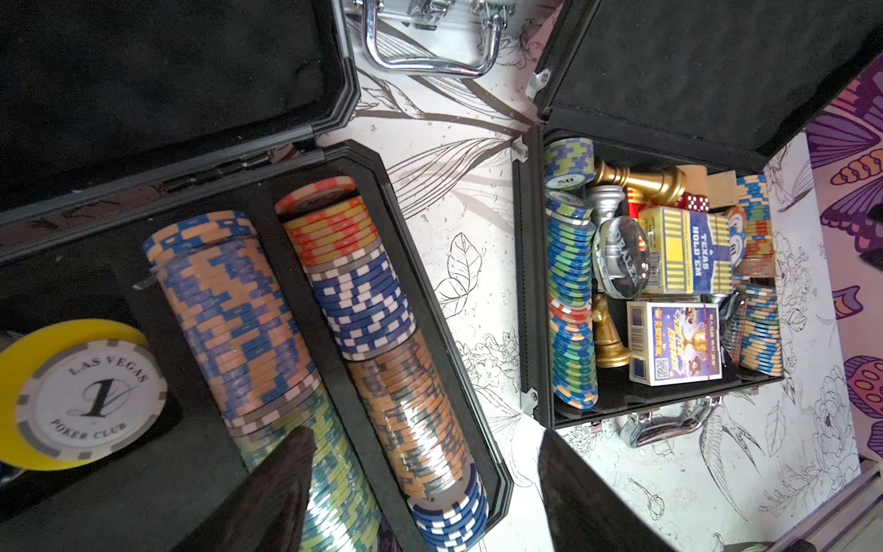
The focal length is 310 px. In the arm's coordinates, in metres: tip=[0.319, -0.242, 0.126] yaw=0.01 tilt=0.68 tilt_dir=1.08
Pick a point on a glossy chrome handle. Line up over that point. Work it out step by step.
Glossy chrome handle: pixel (642, 432)
Going straight down, the gripper lands at: (388, 401)
Offset right in the image ≈ 0.253 m
Offset up in the image ≈ -0.066 m
Image right, in the arm's axes = (cos(yaw), sin(yaw)) = (cos(0.01), sin(0.01)) = (1.000, 0.010)
Image up, in the arm's axes = (-sin(yaw), cos(yaw)) = (-0.010, 1.000)
Move = offset right × image right + offset up × image up = 0.253 × (1.000, 0.010) + (-0.066) × (-0.010, 1.000) = (0.254, -0.063) m
Goal = tip + move = (0.319, -0.242) + (0.254, -0.063) = (0.573, -0.305) m
Length of the move = √(0.254² + (-0.063)²) = 0.262 m
Lined up before moving (within 0.02 m)? 0.262 ≥ 0.02, so no
